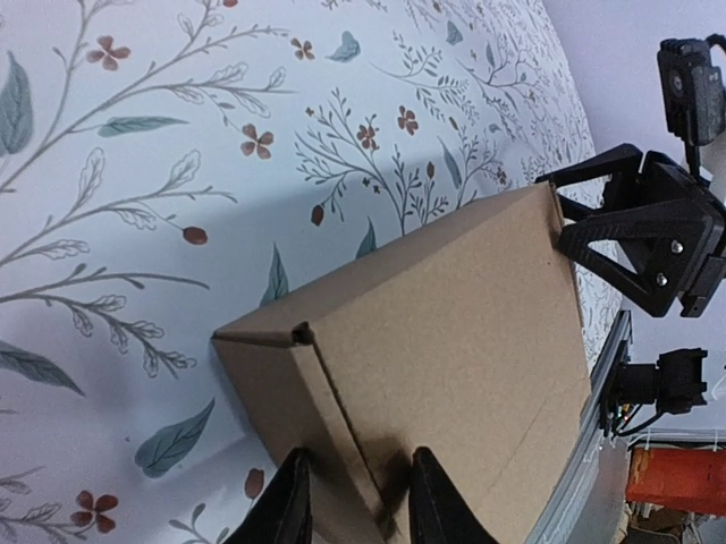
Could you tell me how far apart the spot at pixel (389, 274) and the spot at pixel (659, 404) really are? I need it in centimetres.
54.0 cm
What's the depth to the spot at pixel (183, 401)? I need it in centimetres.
10.3 cm
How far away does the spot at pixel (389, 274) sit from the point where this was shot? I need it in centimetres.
10.2 cm
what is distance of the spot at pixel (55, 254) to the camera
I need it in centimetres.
8.3 cm
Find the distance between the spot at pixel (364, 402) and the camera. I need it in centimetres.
8.5 cm
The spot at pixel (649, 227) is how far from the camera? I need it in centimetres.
15.0 cm
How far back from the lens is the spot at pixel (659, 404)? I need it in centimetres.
40.2 cm
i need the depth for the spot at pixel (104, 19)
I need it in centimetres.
9.2 cm
